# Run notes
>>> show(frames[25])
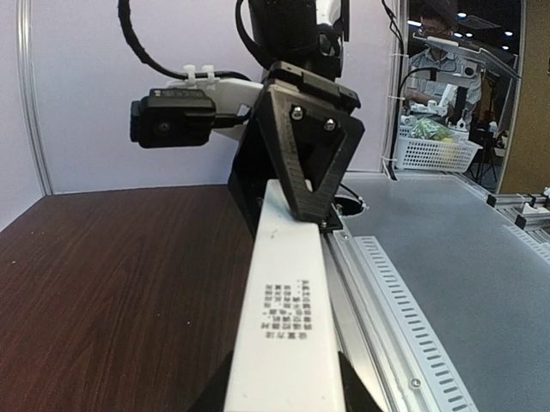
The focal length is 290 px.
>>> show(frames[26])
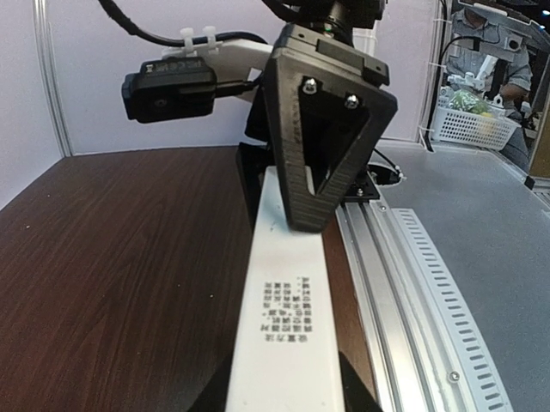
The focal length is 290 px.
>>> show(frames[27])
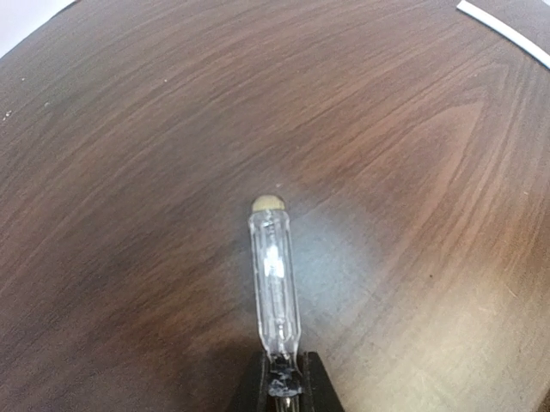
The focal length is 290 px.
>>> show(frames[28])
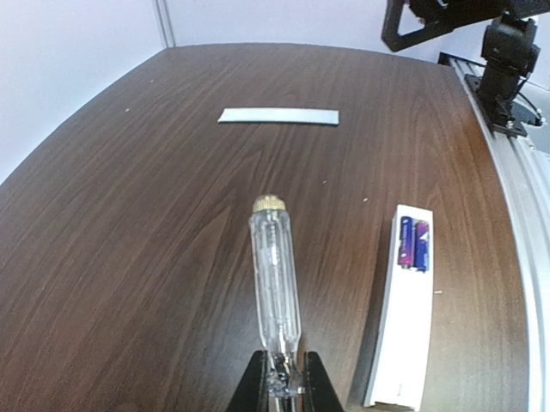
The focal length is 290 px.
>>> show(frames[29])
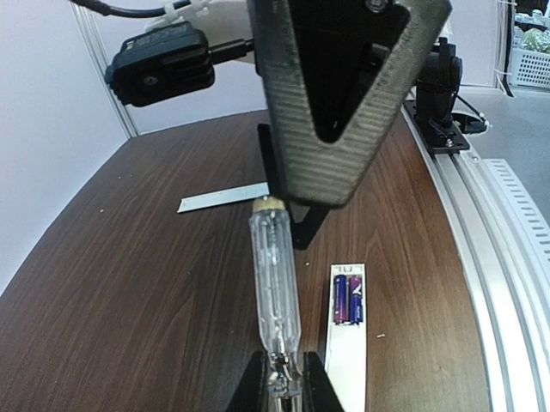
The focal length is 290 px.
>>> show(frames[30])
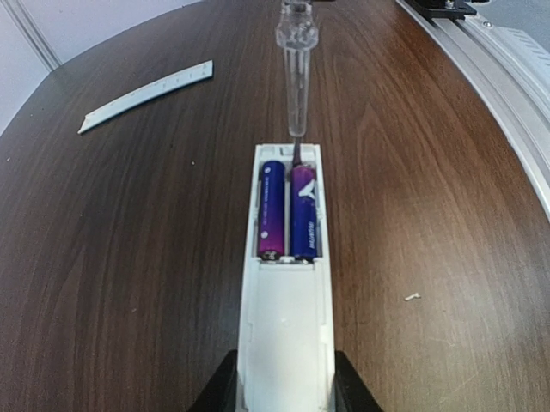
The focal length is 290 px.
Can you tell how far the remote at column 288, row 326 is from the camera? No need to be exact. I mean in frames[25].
It's about 8 cm away.
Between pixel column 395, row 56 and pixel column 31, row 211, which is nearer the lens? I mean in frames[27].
I'd say pixel column 31, row 211.
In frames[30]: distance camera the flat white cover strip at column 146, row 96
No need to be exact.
Depth: 23 cm.
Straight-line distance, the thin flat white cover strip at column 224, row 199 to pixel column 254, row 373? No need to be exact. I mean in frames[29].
About 33 cm apart.
